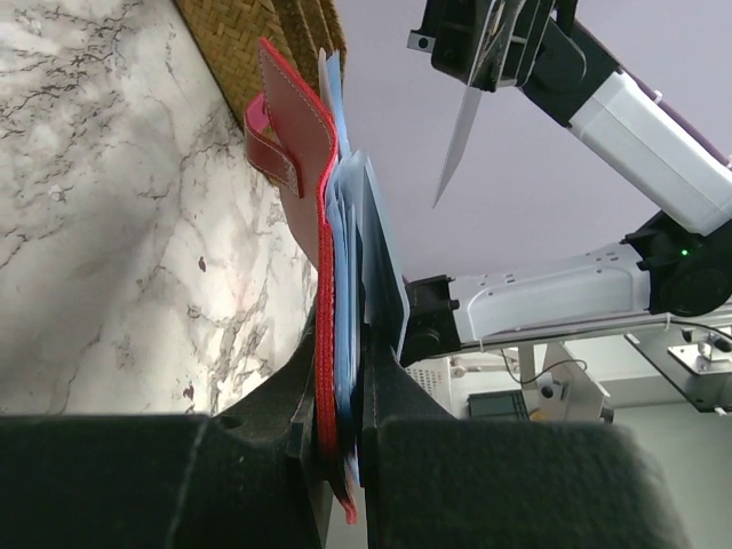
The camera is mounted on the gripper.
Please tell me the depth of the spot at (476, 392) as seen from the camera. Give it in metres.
Around 3.076 metres.

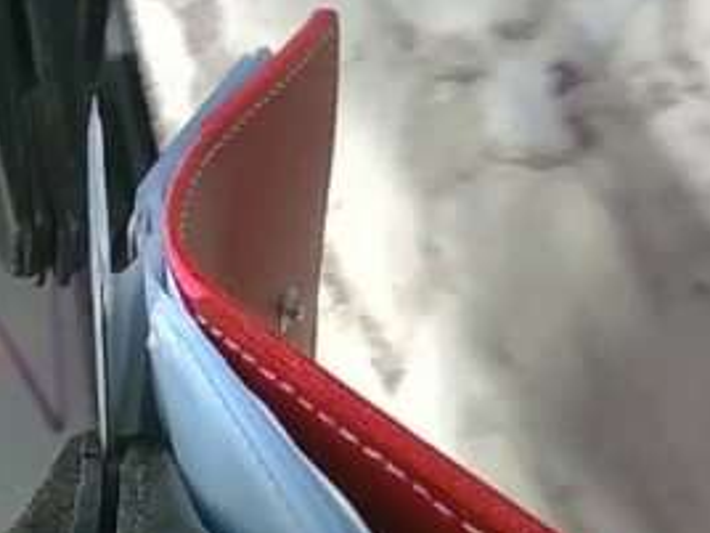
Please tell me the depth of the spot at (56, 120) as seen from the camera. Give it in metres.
Around 0.195 metres.

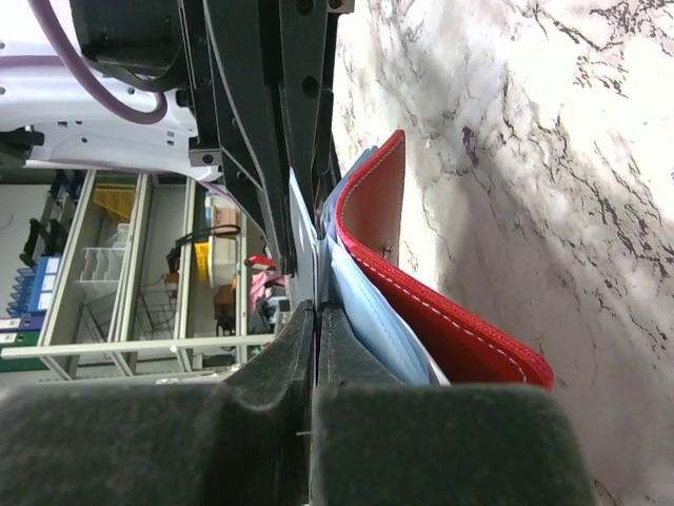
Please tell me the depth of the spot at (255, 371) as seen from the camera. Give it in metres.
Around 0.085 metres.

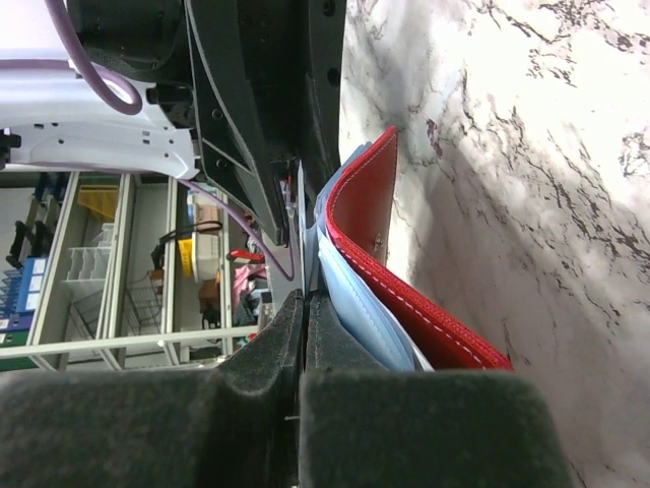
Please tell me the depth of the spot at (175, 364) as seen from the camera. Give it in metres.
Around 2.376 metres.

